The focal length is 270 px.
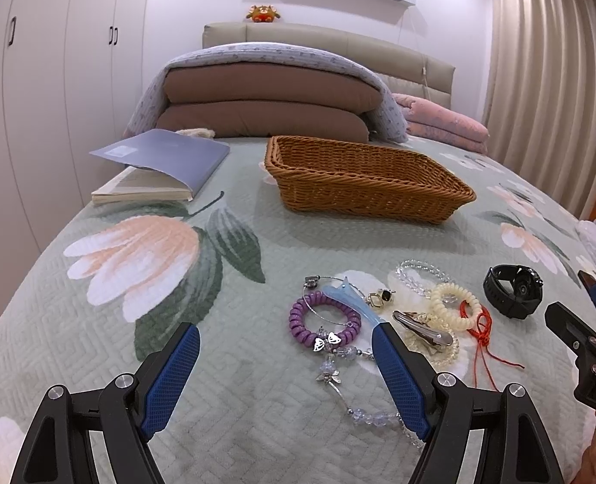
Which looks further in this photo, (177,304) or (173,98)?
(173,98)

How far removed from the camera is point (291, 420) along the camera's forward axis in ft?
0.424

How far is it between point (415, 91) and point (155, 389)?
2231 mm

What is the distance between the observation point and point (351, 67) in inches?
26.18

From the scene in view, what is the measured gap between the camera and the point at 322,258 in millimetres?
264

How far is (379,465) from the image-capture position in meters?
0.106

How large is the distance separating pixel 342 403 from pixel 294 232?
194mm

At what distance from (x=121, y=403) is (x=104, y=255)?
23.5cm

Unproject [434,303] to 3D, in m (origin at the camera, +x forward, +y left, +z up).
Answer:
(0.216, -0.125, -0.055)

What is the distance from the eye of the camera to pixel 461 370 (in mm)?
160

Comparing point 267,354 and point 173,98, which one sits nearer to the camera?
point 267,354

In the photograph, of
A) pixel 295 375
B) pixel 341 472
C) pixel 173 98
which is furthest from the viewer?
pixel 173 98

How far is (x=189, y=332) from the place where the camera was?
10.1 cm

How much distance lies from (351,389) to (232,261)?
15.5 centimetres

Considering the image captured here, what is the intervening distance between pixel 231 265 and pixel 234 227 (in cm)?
6.6

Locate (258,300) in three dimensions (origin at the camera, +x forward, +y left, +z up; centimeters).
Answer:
(20.9, 3.1, -4.7)

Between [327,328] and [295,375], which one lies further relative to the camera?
[327,328]

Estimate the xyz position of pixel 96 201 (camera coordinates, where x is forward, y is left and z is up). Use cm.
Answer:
(33.0, 31.7, 6.8)

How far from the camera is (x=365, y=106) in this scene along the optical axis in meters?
0.746

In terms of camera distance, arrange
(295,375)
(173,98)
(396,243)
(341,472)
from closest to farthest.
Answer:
(341,472) → (295,375) → (396,243) → (173,98)

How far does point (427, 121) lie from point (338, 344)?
1494mm

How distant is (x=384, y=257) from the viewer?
0.906 feet

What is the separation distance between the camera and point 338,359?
0.169 metres
